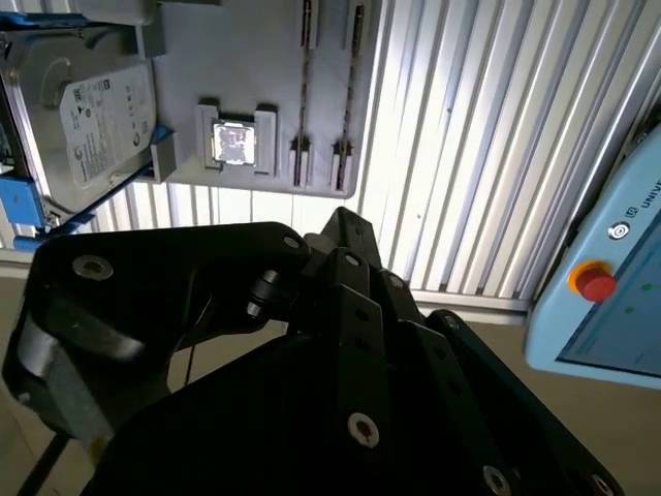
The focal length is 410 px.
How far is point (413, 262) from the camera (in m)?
0.414
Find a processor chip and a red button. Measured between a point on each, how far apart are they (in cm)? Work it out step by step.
Processor chip: pixel (232, 136), depth ≈ 33.2 cm
Red button: pixel (595, 284), depth ≈ 35.1 cm
Gap across the image ≈ 33.3 cm
Depth gap = 35.1 - 33.2 = 1.9 cm
Straight-line distance = sqrt(gap across the image^2 + depth gap^2) = sqrt(33.3^2 + 1.9^2) = 33.4 cm
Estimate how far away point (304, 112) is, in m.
0.330
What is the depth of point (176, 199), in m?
0.381
